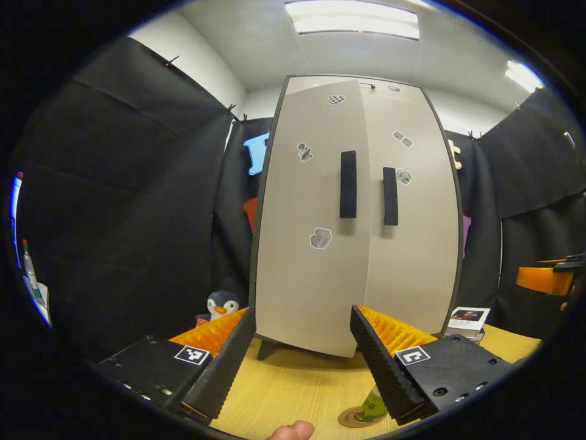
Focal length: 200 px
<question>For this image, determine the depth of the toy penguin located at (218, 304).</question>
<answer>0.506m</answer>
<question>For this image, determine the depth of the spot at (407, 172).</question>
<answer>0.376m</answer>
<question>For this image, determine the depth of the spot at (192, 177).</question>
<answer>0.951m</answer>
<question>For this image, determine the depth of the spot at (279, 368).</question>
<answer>0.393m</answer>
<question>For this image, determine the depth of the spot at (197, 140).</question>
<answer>0.951m</answer>
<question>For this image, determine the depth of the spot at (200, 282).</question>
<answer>0.967m</answer>
